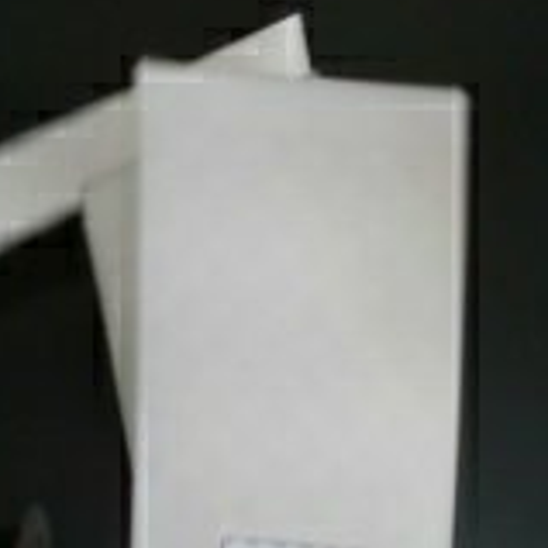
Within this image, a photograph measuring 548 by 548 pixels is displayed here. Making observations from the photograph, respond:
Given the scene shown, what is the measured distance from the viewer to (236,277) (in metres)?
0.10

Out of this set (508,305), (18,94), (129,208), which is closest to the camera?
(129,208)

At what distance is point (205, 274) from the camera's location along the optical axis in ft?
0.31

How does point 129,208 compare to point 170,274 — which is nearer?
point 170,274

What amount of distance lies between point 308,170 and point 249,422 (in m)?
0.03

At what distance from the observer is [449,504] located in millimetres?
100

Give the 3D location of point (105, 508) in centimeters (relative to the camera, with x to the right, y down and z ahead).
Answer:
(-7.9, 6.2, 25.8)

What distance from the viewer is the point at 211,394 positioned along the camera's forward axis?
0.10 meters

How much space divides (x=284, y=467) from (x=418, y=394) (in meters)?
0.03

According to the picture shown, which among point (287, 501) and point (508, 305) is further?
point (508, 305)

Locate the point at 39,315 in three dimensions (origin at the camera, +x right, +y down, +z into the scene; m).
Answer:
(-0.106, 0.010, 0.250)

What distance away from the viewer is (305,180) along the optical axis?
9.5cm

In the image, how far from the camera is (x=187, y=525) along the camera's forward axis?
0.315 ft

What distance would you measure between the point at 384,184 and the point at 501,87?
209 millimetres

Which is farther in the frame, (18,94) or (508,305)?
(508,305)

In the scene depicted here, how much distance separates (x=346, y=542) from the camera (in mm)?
99

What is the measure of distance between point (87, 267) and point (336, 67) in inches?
5.04

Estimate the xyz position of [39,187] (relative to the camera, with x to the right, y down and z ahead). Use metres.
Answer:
(-0.093, -0.019, 0.220)

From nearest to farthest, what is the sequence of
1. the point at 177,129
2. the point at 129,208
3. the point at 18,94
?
1. the point at 177,129
2. the point at 129,208
3. the point at 18,94

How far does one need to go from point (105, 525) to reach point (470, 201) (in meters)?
0.20

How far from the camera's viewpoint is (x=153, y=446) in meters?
0.10

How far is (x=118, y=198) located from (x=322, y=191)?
52 millimetres

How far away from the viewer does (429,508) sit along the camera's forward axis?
100 millimetres
